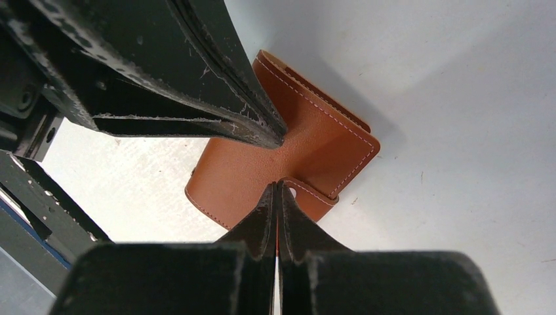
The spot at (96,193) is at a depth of 23.1 centimetres.
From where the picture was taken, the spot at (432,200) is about 16.4 centimetres away.
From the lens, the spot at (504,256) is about 16.9 centimetres away.
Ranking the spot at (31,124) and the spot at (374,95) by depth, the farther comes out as the spot at (374,95).
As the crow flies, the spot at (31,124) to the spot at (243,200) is 10.5 centimetres.
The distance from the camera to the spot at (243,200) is 17.0 centimetres.
